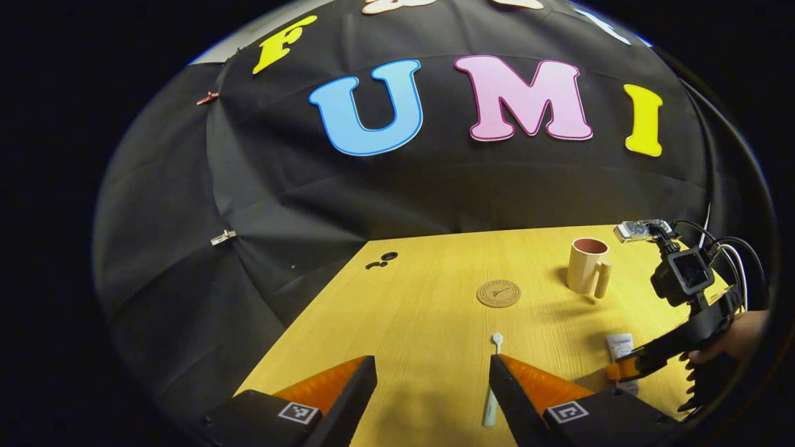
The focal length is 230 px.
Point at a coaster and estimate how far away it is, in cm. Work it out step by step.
Position in the image: (499, 294)
Endpoints: (477, 291), (520, 295)
Size in the image = √((520 − 477)² + (295 − 291)²) = 43 px
True size ≈ 8.7 cm
Depth = focal length × true size / size in the image = 230 × 8.7 / 43 = 46.5 cm
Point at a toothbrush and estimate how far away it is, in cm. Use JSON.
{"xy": [490, 412], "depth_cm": 21.7}
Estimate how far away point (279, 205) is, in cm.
64.8
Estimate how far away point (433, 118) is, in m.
0.498
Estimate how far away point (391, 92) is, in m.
0.445
